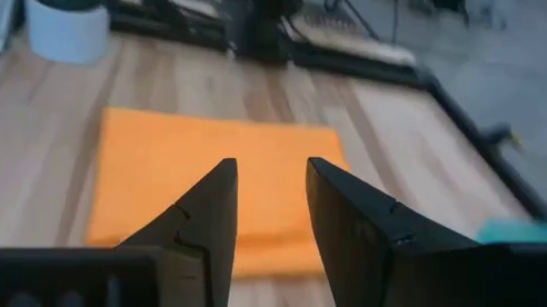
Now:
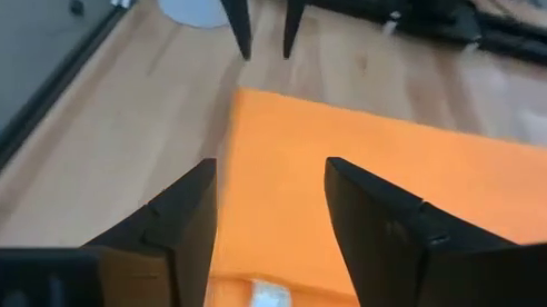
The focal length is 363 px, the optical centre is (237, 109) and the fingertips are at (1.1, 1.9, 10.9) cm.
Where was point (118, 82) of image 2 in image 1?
out of view
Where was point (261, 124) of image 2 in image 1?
[127, 135]
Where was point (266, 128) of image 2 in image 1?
[131, 138]
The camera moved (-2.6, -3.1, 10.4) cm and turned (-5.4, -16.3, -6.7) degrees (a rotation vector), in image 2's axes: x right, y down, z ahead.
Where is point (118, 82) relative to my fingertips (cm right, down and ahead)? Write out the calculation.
Match in image 1: out of view, so can't triangulate
Depth by eye: about 33.0 cm
Right of the camera = (x - centre x) * depth / focal length = (118 - 237) * 33.0 / 363 = -10.8 cm
Down from the camera = (y - centre y) * depth / focal length = (82 - 109) * 33.0 / 363 = -2.5 cm
Offset = (right, down, depth) - fingertips = (-10.8, -2.5, 33.0) - (1.1, 1.9, 10.9) = (-11.9, -4.4, 22.1) cm
Between the fingers? no
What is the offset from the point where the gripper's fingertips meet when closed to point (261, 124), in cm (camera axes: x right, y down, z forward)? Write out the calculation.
Match in image 1: (127, 135)
Lens distortion: small
With the camera's turn undone = (127, 135) rotated by (5.4, 16.3, 6.7) degrees = (233, 94)
Shift in y = 94 - 124 = -30 px
Pixels from centre = 94 - 109 = -15 px
Depth = (focal length * move down - pixels from centre * move ahead) / shift = (363 * (-3.1) - (-15) * 10.4) / (-30) = (-1125.3 - (-156)) / (-30) = -969.3 / (-30) = 32.3 cm
Right of the camera = (x - centre x) * depth / focal length = (261 - 237) * 32.3 / 363 = 2.1 cm
Down from the camera = (y - centre y) * depth / focal length = (124 - 109) * 32.3 / 363 = 1.3 cm
Offset = (right, down, depth) - fingertips = (2.1, 1.3, 32.3) - (1.1, 1.9, 10.9) = (1.0, -0.6, 21.4) cm
Between the fingers? no
